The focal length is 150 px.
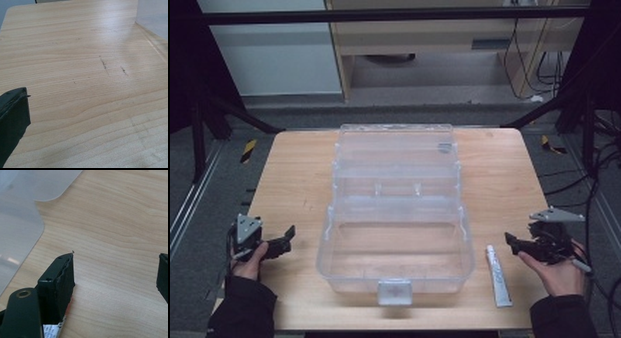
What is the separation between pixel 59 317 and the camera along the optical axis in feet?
0.25

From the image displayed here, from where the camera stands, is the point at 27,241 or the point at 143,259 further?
the point at 27,241

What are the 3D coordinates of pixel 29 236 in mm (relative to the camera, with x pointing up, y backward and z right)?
(25, -222, -75)

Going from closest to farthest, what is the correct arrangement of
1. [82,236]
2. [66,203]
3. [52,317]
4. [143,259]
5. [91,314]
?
1. [52,317]
2. [91,314]
3. [143,259]
4. [82,236]
5. [66,203]

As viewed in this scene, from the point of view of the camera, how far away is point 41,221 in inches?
9.14

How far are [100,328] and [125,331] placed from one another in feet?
0.09

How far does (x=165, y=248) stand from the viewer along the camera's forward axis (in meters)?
0.19

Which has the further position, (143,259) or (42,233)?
(42,233)

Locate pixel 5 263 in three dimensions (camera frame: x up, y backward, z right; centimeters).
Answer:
(-1.2, -20.6, -9.9)

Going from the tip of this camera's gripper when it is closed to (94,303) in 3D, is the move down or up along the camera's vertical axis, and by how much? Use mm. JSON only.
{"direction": "down", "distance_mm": 50}

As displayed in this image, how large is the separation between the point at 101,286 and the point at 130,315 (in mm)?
46

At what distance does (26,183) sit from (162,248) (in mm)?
247

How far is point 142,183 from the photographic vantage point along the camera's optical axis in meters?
0.25

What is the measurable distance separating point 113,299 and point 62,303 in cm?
10.7

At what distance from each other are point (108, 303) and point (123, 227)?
108 millimetres

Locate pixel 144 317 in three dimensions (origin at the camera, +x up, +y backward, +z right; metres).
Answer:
(-0.069, -0.159, 0.066)

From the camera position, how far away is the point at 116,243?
0.20m

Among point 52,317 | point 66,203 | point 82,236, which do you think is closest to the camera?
point 52,317

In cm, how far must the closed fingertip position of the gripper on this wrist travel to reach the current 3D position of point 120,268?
8.1

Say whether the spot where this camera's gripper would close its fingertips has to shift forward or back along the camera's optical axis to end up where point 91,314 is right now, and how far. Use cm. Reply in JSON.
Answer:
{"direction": "forward", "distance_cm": 5.7}

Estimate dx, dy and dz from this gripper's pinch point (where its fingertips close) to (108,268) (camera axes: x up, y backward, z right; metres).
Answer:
(-0.012, -0.079, 0.008)

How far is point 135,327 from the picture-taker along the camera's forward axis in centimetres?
15.6

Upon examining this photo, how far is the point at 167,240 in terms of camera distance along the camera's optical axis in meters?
0.20

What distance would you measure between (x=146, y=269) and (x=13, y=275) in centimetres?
16.5

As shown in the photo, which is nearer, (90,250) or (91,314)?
(91,314)

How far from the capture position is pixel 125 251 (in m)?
0.20

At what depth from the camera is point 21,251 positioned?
0.697 ft
